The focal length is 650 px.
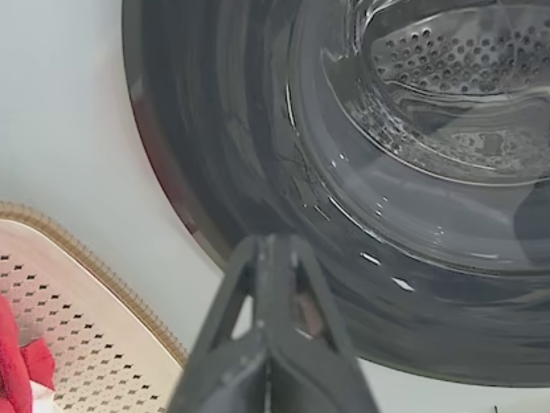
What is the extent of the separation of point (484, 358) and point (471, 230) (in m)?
0.103

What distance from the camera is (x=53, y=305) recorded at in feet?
1.695

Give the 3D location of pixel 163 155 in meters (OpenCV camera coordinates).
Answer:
(-0.075, -0.034, 0.437)

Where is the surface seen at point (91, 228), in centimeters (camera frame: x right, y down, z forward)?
(-15.0, 1.8, 52.8)

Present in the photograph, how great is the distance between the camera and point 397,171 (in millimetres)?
487

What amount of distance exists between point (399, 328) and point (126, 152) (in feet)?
0.819

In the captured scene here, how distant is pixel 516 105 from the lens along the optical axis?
456 mm

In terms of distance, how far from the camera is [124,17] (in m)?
0.390

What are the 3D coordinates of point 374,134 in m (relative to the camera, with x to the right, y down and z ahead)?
(0.072, -0.052, 0.474)

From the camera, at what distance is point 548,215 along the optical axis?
48.5 centimetres

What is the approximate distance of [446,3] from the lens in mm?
423

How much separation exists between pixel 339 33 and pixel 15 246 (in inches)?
10.88

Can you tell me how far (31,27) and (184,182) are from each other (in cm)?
14.3

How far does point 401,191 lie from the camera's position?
491mm

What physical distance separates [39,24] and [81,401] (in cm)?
32.8

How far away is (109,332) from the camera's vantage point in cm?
52.3

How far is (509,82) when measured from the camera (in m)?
0.448

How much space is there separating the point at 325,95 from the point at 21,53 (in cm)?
21.0
